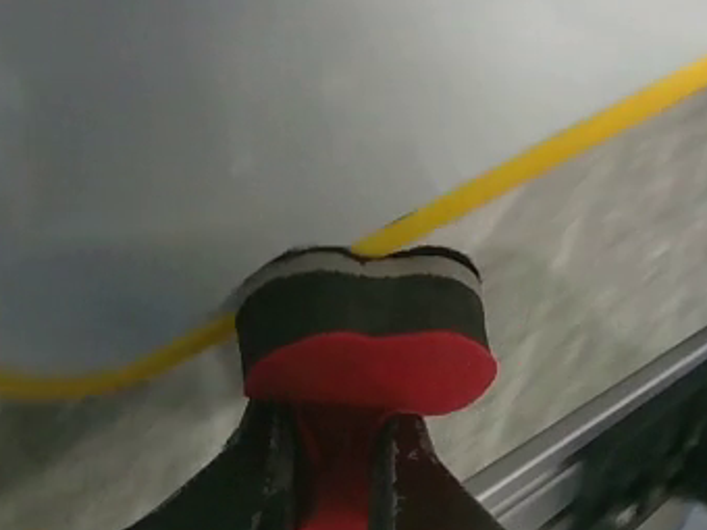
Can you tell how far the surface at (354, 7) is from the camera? 0.095 m
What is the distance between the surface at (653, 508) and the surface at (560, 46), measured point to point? 0.357 m
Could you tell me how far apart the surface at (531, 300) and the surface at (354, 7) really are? 0.190 m
